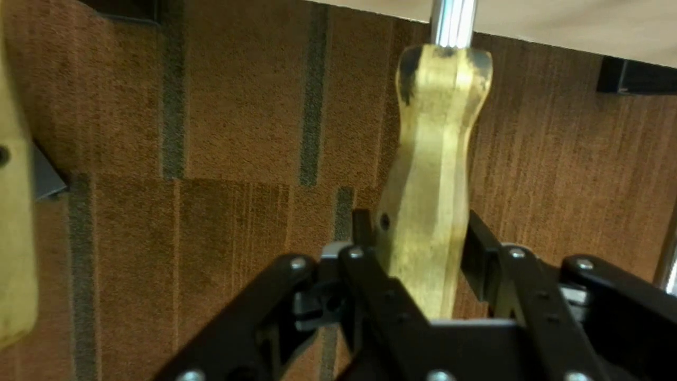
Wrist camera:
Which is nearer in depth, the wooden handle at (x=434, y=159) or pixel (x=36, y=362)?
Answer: wooden handle at (x=434, y=159)
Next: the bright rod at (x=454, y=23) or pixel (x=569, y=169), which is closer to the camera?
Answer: bright rod at (x=454, y=23)
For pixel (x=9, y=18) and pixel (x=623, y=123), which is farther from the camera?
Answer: pixel (x=623, y=123)
